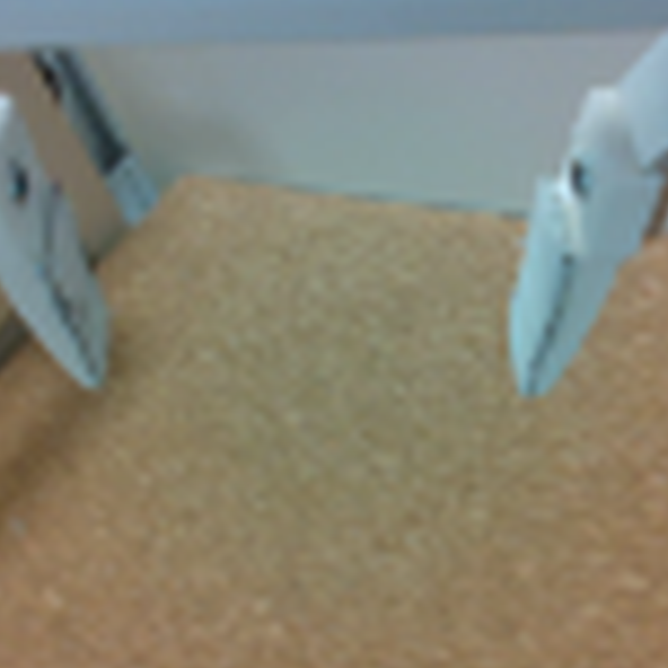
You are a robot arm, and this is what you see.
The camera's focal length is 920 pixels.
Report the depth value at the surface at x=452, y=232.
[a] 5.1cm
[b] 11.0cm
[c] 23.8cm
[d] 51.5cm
d
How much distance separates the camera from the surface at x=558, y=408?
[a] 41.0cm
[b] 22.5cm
a
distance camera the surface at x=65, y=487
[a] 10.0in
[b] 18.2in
b
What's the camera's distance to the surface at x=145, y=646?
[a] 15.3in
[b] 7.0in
a
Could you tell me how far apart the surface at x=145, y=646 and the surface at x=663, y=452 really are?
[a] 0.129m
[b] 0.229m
b
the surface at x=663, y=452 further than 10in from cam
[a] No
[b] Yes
b
